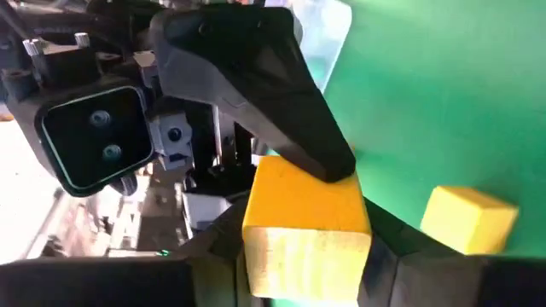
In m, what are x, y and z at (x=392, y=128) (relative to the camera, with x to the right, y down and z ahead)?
(0.109, -0.026, 0.256)

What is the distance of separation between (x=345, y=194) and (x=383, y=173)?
0.196m

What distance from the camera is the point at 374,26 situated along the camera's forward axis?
29.8 cm

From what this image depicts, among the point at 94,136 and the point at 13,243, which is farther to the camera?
the point at 13,243

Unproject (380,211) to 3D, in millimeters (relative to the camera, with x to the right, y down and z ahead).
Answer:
(32, 17, 85)

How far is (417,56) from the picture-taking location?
23.5cm

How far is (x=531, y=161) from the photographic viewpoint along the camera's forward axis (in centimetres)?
14.8

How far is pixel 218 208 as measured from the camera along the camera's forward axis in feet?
0.525

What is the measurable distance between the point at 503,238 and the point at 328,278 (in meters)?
0.138

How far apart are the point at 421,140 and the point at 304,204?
18.2 cm

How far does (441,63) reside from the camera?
0.690 feet

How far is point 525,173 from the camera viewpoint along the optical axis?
0.150 metres

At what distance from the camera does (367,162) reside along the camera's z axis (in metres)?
0.288

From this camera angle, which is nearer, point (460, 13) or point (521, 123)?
point (521, 123)

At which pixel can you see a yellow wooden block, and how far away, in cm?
(304, 223), 7.4 cm

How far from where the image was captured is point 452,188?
0.170 metres

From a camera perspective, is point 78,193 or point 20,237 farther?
point 20,237

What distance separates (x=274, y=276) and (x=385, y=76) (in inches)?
9.86
